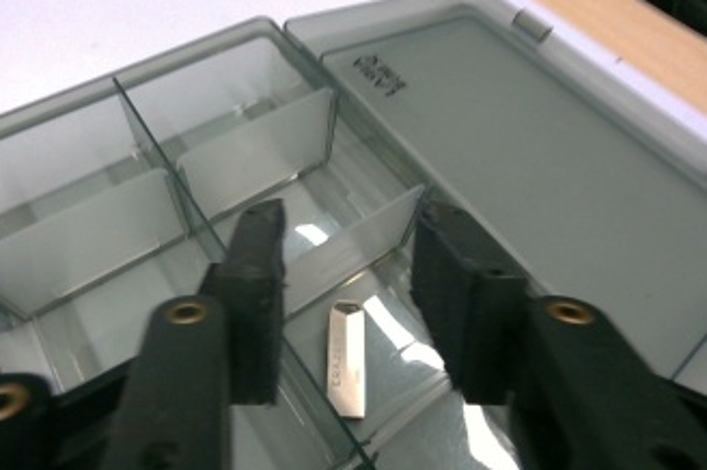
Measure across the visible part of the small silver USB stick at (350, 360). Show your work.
Real size ≈ 1.1 cm
Endpoints: (328, 360), (363, 360)
Size in the image = 363 - 328 = 35 px
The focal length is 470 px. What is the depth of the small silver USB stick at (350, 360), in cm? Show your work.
Depth = focal length * real size / size in the image = 470 * 1.1 / 35 = 14.8 cm
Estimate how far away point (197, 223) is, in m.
0.158
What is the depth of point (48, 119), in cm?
16.0
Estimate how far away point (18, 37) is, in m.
0.233
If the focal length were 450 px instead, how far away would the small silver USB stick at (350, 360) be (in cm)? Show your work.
Depth = focal length * real size / size in the image = 450 * 1.1 / 35 = 14.1 cm
